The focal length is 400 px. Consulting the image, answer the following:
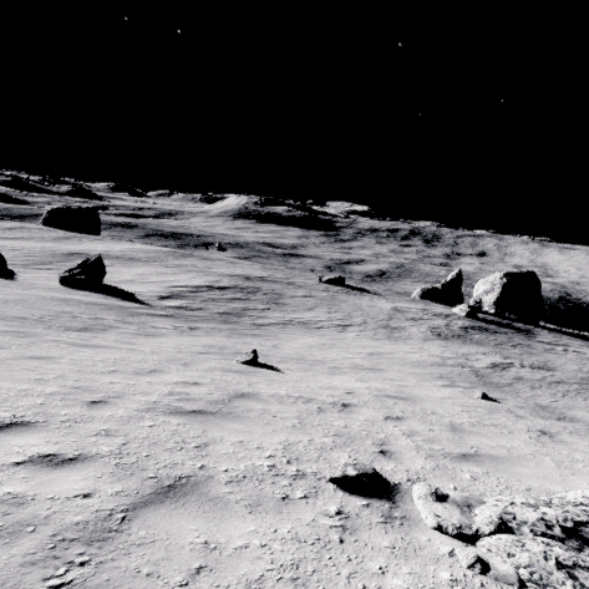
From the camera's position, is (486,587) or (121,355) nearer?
(486,587)

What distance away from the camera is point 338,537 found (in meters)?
3.02

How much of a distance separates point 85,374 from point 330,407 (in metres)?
4.65

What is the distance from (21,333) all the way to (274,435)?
8.42 m

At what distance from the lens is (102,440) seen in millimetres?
4188

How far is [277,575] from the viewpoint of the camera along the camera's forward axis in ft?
7.92

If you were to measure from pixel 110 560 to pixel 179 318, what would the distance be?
18.3 meters

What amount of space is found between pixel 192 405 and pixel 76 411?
69.3 inches

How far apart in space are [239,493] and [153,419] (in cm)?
227

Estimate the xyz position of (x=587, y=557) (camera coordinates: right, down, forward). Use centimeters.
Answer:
(222, 200, 291)

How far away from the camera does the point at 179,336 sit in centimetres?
1514

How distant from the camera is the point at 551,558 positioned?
2838 mm

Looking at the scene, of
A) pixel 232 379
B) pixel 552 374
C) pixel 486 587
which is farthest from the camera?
pixel 552 374

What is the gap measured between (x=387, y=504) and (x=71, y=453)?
122 inches

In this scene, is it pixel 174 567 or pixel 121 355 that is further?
pixel 121 355

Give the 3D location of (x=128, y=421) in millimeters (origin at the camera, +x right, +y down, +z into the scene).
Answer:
(-2130, 1647, 4967)

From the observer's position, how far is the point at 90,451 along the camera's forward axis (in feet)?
12.6

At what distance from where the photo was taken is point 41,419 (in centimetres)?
451

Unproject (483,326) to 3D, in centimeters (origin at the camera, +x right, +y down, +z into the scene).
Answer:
(1599, 288, 3389)

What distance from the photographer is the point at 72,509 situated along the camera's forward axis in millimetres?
2758

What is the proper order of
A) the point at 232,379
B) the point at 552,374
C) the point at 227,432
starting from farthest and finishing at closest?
1. the point at 552,374
2. the point at 232,379
3. the point at 227,432

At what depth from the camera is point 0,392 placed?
5.18m

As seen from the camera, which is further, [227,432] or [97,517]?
[227,432]
